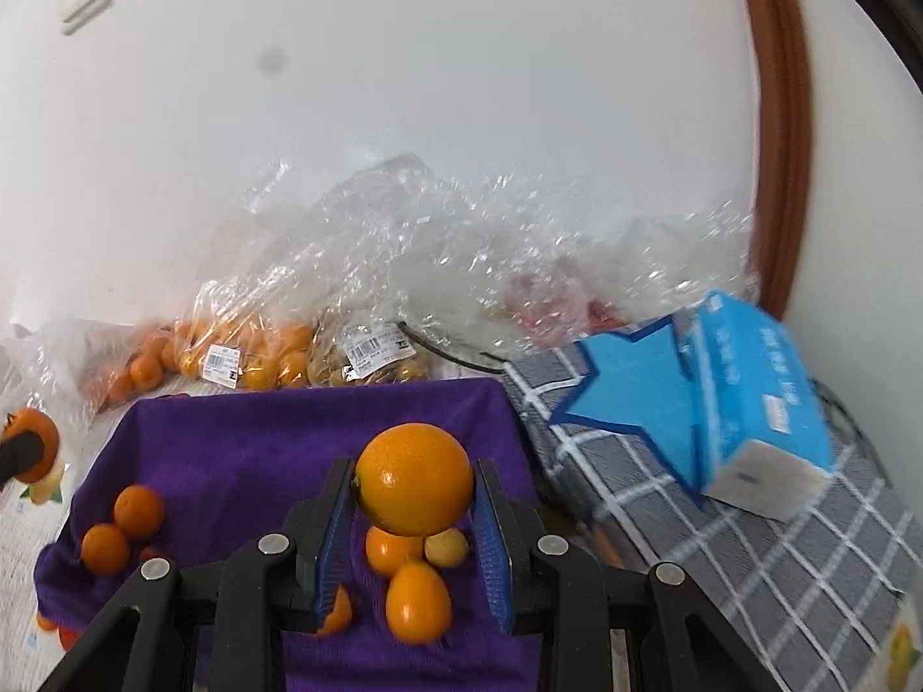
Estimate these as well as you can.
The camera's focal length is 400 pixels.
Facing the camera, which way do I nudge the larger orange at pixel [414, 475] so it gets nearer the blue tissue pack, my right or left? Answer: left
If one person said the blue tissue pack is left of the larger orange at pixel [414, 475] and another said the larger orange at pixel [414, 475] is left of the blue tissue pack, which claim would be wrong, the first claim or the second claim? Answer: the first claim
If they were matching objects, which would take up more pixels in this wrist-camera shot, the blue tissue pack or the larger orange at pixel [414, 475]? Answer: the larger orange
Hooking the purple towel-lined tray at pixel [228, 464] and towing it leftward across the picture would take it which way, away from the centre or toward the centre? Answer: away from the centre
